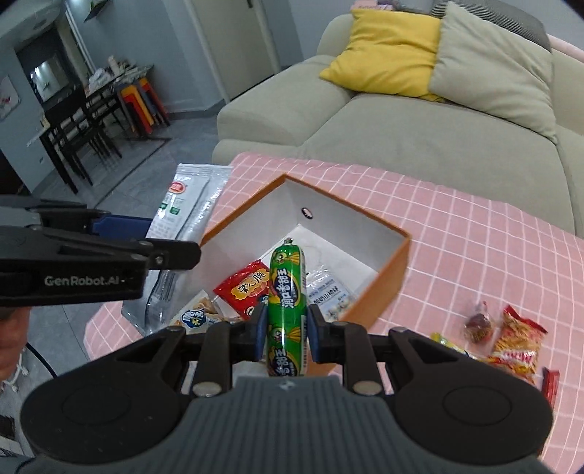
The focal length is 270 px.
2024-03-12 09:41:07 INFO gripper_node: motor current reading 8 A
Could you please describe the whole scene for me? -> A black robotic gripper is in front of an open cardboard box holding several packets, on a surface covered with pink checked cloth. A few more packets lie on the cloth to the right. Behind it are a pale sofa with cushions and, further back, a dark table with chairs.
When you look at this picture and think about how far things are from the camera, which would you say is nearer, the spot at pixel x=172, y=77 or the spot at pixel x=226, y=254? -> The spot at pixel x=226, y=254.
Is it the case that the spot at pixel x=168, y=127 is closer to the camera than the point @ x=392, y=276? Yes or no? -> No.
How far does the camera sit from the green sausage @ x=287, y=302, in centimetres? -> About 13.8 cm.
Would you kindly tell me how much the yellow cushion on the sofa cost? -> I can't tell its price from the photo.
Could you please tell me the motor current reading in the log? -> 8 A
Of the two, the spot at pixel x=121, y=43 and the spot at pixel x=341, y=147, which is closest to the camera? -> The spot at pixel x=341, y=147.
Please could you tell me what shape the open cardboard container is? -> Rectangular, like a box.
